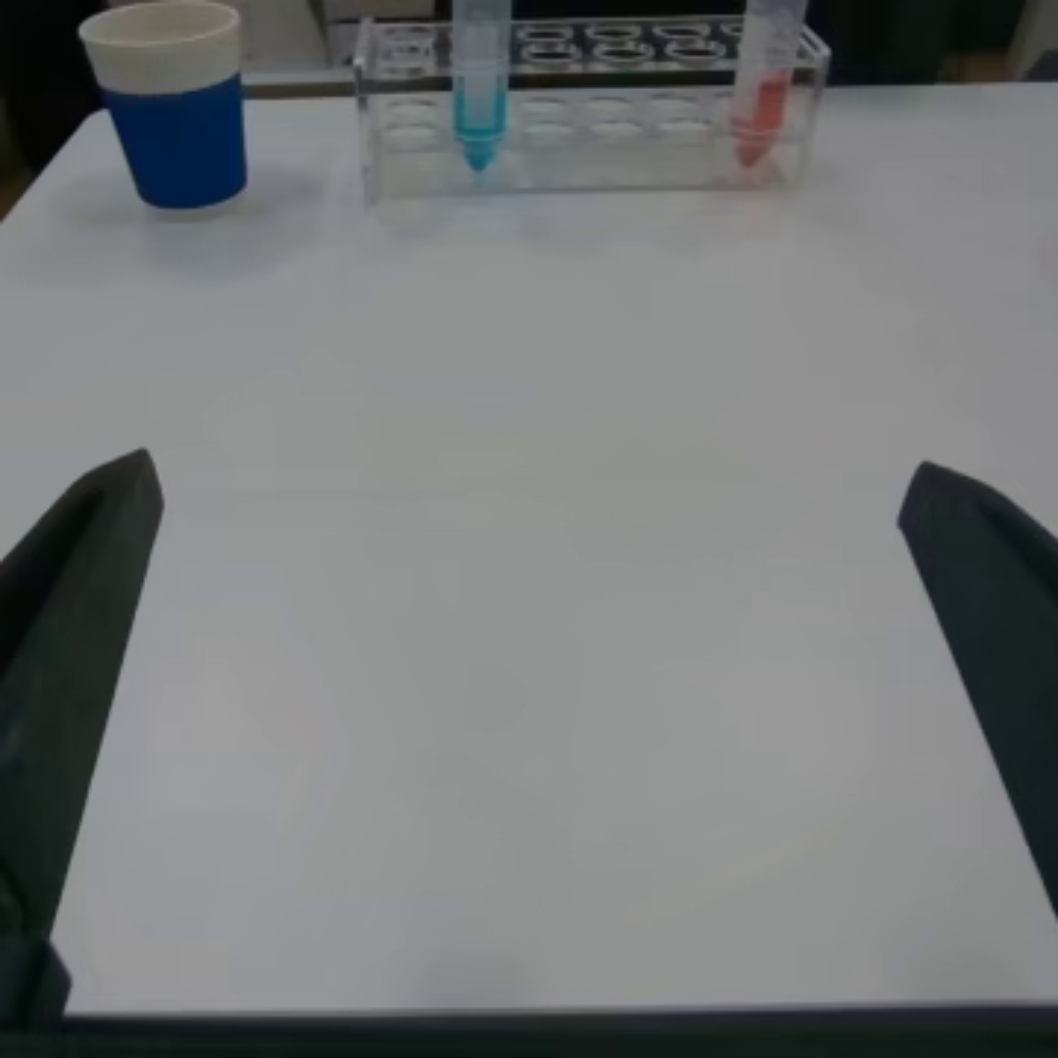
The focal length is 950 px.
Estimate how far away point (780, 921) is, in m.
0.22
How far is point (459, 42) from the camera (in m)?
0.47
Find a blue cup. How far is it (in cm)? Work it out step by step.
Position in the image: (192, 142)
Opposite edges: (110, 108), (242, 102)
Size in the image = sqrt((242 - 110)**2 + (108 - 102)**2) = 132 px
Real size ~ 6.3 cm
Distance from the camera = focal length * real size / size in the image = 950 * 6.3 / 132 = 45.3 cm
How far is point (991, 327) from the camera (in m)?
0.41
